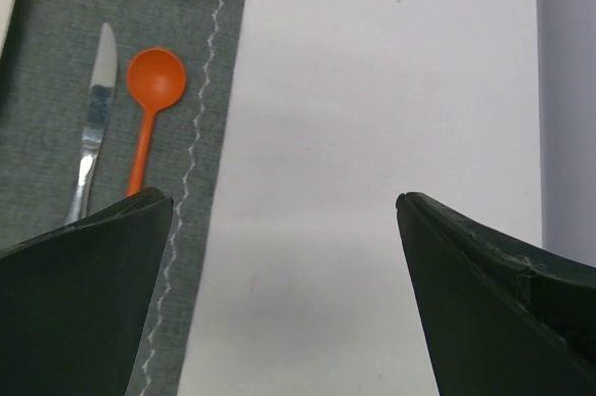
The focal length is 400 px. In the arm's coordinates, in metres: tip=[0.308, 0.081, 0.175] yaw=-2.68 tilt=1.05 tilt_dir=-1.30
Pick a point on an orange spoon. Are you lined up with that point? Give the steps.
Orange spoon: pixel (156, 80)
Going straight down, the gripper lands at: (217, 204)
Offset right in the image ~ -0.048 m
Offset up in the image ~ 0.089 m
Image right, in the arm's axes = (cos(yaw), sin(yaw)) = (cos(-2.68), sin(-2.68)) = (-0.895, -0.445)
Image up, in the arm's axes = (-sin(yaw), cos(yaw)) = (0.445, -0.895)
Move = offset right * image right + offset up * image up = -0.048 * (-0.895, -0.445) + 0.089 * (0.445, -0.895) = (0.083, -0.058) m
Goal = tip + move = (0.308, 0.081) + (0.083, -0.058) = (0.391, 0.023) m
Distance to move = sqrt(0.083**2 + (-0.058)**2) = 0.101 m
Lined up (within 0.02 m)? 0.101 >= 0.02, so no
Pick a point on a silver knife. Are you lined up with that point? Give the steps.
Silver knife: pixel (104, 70)
Going straight down, the gripper lands at: (217, 204)
Offset right in the image ~ -0.085 m
Offset up in the image ~ 0.095 m
Image right, in the arm's axes = (cos(yaw), sin(yaw)) = (cos(-2.68), sin(-2.68)) = (-0.895, -0.445)
Image up, in the arm's axes = (-sin(yaw), cos(yaw)) = (0.445, -0.895)
Move = offset right * image right + offset up * image up = -0.085 * (-0.895, -0.445) + 0.095 * (0.445, -0.895) = (0.118, -0.047) m
Goal = tip + move = (0.308, 0.081) + (0.118, -0.047) = (0.426, 0.034) m
Distance to move = sqrt(0.118**2 + (-0.047)**2) = 0.127 m
Lined up (within 0.02 m)? 0.127 >= 0.02, so no
